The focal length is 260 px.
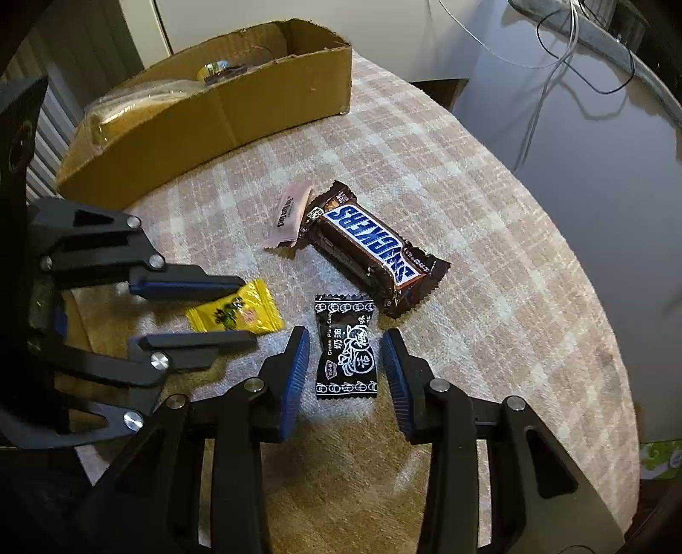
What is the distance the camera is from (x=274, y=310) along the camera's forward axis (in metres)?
0.13

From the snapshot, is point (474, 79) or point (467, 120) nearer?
point (474, 79)

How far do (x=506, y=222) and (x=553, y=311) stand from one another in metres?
0.07

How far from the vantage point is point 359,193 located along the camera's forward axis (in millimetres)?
163

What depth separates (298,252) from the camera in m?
0.15

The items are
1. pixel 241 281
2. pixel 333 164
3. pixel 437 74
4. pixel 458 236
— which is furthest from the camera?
pixel 437 74

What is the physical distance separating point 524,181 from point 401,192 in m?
0.56

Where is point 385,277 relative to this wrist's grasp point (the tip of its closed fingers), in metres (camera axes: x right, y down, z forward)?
(0.019, -0.033, -0.008)

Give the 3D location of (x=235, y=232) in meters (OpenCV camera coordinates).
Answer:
(-0.066, -0.023, 0.153)

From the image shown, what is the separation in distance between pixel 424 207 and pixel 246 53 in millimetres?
286

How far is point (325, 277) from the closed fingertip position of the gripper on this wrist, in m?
0.04

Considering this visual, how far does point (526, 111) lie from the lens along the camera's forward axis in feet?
1.32

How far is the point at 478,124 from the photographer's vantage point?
562 millimetres

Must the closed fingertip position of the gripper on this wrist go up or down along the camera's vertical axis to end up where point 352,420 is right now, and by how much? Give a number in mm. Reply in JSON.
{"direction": "down", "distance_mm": 37}

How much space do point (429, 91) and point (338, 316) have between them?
0.74 metres

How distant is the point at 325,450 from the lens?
106mm

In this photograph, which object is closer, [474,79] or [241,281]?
[241,281]

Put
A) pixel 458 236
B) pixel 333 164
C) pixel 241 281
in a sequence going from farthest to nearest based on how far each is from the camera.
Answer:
pixel 333 164 > pixel 458 236 > pixel 241 281

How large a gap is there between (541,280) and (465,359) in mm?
80

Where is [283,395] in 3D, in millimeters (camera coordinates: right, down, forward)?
(-19, 41, 77)

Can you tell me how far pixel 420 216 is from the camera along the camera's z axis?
0.512 ft

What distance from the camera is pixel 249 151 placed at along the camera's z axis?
181mm

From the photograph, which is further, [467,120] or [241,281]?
[467,120]

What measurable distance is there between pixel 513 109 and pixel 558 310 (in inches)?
22.18

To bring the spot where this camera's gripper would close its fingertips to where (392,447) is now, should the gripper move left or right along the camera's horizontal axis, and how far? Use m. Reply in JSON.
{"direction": "right", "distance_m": 0.024}

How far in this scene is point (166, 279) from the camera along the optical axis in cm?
10.2

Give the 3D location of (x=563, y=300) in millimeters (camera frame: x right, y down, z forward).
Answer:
(152, 21, 132)
